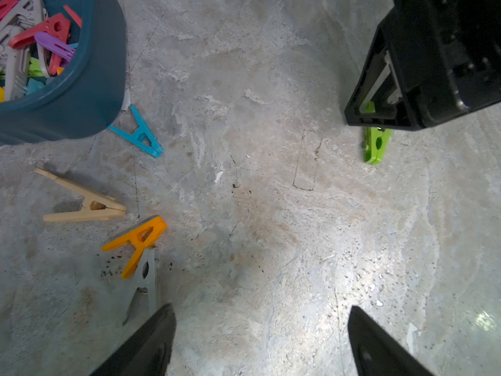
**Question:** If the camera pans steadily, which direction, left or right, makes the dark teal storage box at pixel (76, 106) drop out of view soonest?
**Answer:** right

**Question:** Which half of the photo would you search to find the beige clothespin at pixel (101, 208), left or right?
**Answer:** left

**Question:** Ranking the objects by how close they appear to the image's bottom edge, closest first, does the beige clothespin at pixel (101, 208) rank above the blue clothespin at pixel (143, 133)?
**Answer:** yes

